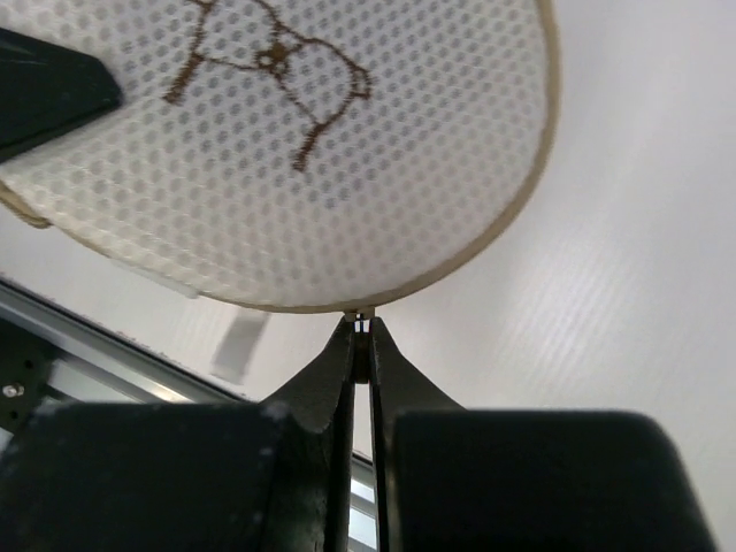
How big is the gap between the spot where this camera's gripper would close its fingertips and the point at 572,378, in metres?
0.161

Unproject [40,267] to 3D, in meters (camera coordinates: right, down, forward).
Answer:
(-0.218, -0.005, 0.296)

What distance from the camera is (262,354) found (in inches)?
11.02

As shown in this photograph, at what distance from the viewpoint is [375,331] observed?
0.429 ft

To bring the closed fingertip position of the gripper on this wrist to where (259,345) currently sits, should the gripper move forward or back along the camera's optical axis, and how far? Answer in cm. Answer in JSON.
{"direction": "forward", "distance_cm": 13.0}

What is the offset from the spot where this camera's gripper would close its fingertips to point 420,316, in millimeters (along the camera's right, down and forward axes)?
(32, 6, 111)

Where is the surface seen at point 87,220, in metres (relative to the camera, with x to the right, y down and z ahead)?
(-0.074, -0.015, 0.117)

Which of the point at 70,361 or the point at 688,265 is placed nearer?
the point at 688,265

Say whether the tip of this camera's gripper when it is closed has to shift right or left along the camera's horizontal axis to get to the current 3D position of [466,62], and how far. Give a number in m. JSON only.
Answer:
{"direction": "right", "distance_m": 0.033}

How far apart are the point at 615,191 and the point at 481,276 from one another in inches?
3.25

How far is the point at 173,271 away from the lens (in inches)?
4.81

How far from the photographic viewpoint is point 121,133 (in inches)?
4.70

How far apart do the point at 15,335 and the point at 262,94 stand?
0.286m

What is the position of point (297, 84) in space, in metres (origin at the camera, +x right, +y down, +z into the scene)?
(-0.021, -0.055, 0.129)

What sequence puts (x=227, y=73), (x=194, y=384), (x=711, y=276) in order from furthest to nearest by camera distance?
(x=194, y=384)
(x=711, y=276)
(x=227, y=73)

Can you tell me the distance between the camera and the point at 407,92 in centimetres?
13.8

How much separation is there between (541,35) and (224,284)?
0.129 m

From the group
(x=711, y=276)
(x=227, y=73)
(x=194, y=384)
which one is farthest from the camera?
(x=194, y=384)

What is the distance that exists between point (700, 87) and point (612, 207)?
0.070 meters

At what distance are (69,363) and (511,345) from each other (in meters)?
0.288

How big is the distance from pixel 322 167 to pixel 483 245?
0.055 m

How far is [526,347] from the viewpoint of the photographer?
0.833 feet

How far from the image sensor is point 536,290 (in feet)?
0.816

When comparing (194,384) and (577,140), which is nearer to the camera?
(577,140)

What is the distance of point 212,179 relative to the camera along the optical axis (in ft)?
0.407

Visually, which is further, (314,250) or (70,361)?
(70,361)

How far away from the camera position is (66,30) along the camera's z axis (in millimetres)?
117
